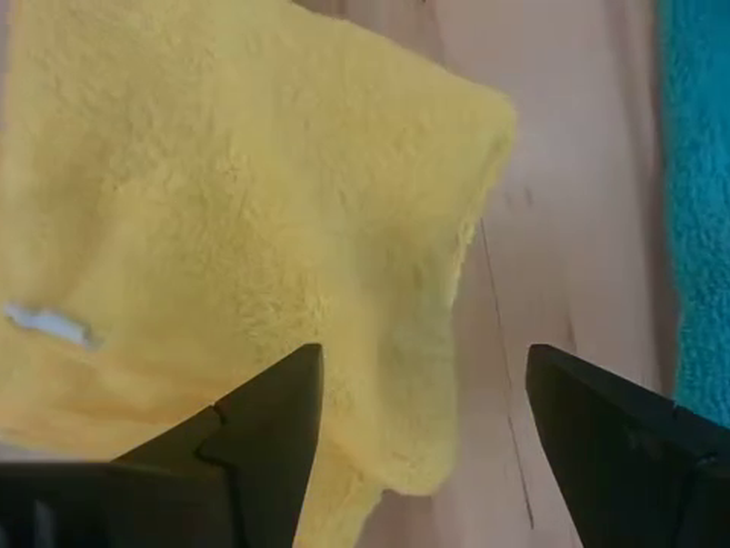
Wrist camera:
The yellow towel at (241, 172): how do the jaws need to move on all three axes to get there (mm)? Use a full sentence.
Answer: The three-part move needed to put the fingertips on the yellow towel is 50 millimeters left, 34 millimeters up and 47 millimeters forward.
